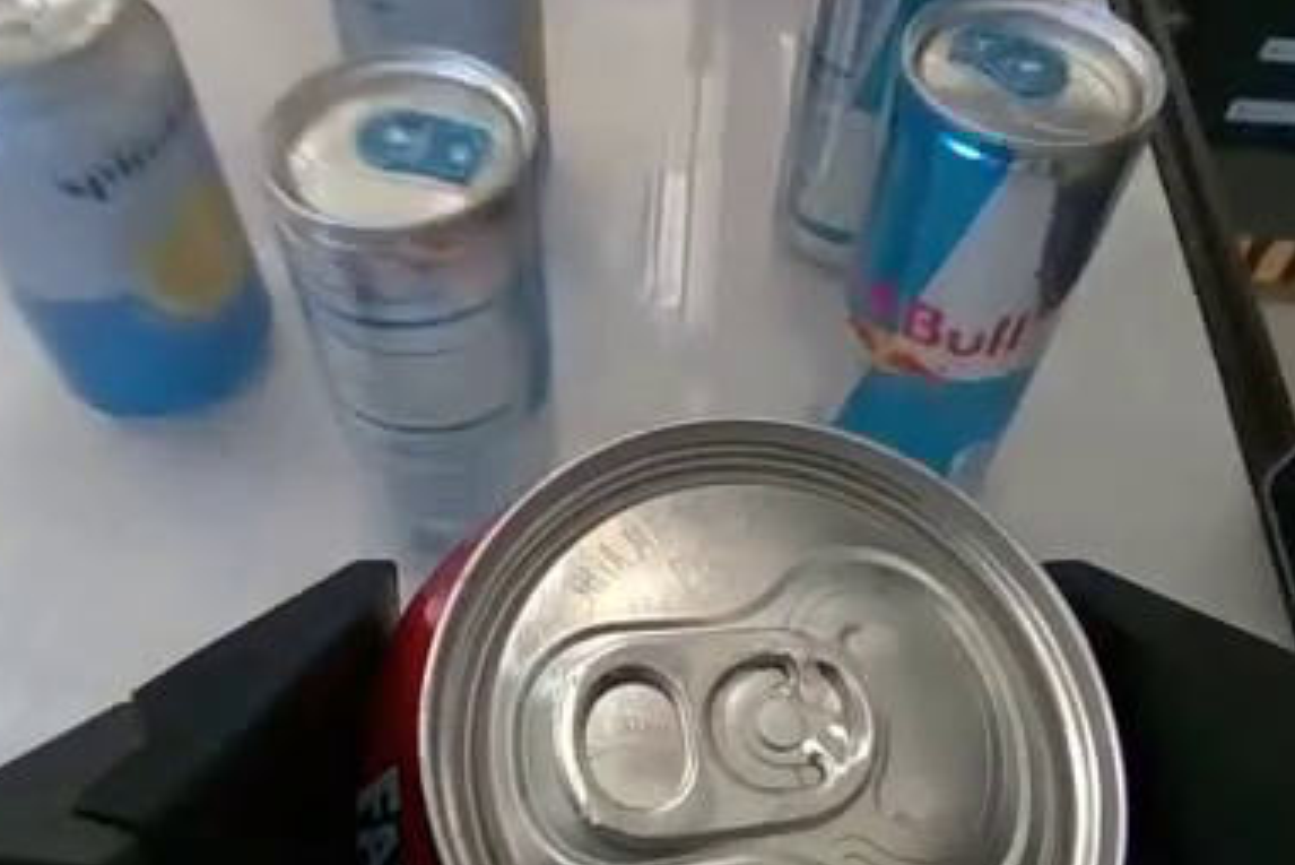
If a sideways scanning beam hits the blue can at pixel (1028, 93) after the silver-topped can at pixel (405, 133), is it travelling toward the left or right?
Right
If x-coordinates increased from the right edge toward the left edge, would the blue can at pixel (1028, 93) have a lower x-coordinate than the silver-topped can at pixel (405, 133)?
Yes
